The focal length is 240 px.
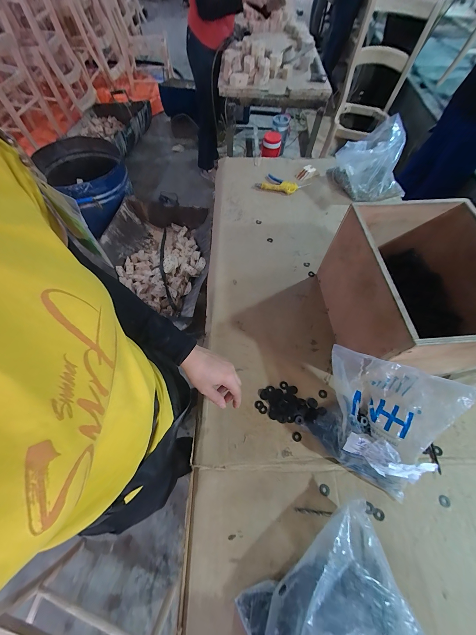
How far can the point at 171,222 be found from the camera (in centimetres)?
190.5

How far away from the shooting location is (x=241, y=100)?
152.4cm

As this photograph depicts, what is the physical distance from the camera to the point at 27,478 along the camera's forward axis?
143mm

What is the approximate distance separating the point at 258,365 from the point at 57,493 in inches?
17.86

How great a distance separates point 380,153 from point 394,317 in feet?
2.146

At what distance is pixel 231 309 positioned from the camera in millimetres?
649

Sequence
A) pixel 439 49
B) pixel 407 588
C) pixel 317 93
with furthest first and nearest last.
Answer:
pixel 439 49, pixel 317 93, pixel 407 588

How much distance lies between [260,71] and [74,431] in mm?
1983

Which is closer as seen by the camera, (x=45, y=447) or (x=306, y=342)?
(x=45, y=447)

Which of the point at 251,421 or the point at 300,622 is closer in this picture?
the point at 300,622

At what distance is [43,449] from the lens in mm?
153

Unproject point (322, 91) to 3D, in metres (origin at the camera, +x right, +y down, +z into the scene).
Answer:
(0.452, -1.217, 1.289)

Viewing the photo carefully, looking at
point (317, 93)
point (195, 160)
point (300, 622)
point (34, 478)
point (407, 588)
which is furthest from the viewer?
point (195, 160)

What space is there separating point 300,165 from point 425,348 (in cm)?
85.9

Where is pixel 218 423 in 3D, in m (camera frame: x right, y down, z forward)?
(-0.042, 0.227, 0.512)

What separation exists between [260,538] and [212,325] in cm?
43.9

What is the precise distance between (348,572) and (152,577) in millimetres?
1053

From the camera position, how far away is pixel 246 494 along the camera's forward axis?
1.482 ft

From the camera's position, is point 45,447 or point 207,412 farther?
point 207,412

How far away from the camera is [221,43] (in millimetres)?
1713

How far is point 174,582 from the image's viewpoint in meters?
0.982

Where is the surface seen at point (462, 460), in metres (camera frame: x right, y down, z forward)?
(0.463, 0.293, 0.493)

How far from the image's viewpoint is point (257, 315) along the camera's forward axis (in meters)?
0.643
